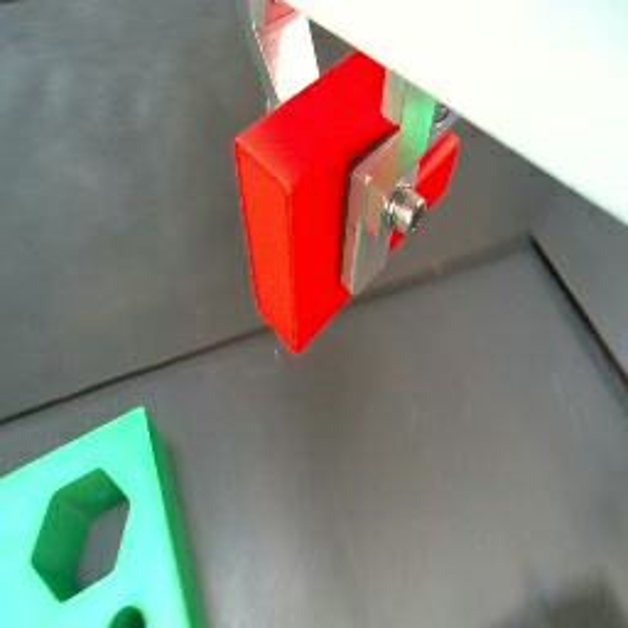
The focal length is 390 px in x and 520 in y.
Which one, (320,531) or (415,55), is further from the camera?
(320,531)

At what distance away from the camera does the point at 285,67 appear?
13.8cm

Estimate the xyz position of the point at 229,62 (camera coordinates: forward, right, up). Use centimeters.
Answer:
(28.5, -5.8, 14.2)

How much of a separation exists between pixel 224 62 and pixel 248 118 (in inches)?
1.35

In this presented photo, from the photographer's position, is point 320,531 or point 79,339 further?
point 79,339

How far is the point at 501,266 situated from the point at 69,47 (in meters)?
0.379

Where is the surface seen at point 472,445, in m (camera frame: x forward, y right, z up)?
(0.290, 0.126, -0.073)

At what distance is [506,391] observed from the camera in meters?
0.310

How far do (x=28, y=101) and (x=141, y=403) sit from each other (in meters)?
0.178

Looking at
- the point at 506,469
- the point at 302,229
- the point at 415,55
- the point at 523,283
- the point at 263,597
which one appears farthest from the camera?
the point at 523,283

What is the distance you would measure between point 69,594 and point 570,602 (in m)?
0.294

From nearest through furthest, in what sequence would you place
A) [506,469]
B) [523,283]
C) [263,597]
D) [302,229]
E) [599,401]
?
[302,229], [263,597], [506,469], [599,401], [523,283]

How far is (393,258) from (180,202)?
0.599 feet

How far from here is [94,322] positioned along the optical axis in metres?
0.294

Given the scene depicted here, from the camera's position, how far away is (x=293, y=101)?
0.117 m

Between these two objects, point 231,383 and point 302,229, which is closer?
point 302,229

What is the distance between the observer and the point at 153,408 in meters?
0.301

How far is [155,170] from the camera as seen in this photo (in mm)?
286

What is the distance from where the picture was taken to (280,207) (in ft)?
0.359

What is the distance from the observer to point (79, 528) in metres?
0.250

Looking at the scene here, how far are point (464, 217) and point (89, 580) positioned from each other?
0.362 m

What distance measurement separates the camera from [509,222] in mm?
363

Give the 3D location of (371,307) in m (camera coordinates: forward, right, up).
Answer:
(0.344, 0.058, 0.006)
